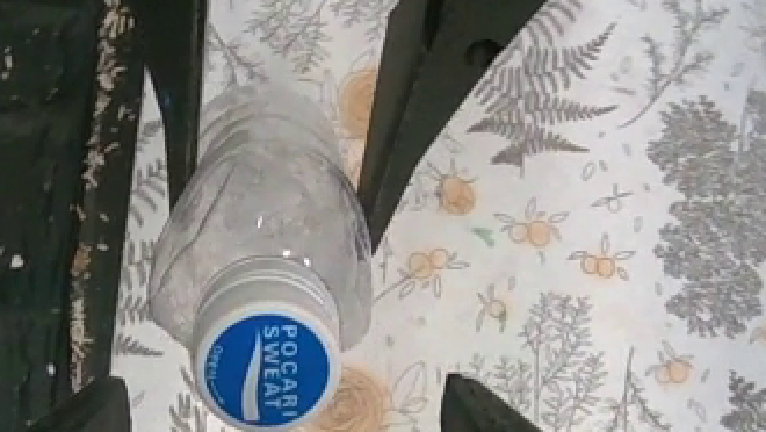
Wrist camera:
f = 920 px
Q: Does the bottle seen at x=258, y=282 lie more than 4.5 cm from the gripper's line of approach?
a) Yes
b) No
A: b)
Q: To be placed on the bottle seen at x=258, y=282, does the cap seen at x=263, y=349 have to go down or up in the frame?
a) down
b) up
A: b)
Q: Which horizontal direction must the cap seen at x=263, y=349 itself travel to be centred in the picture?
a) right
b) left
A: a)
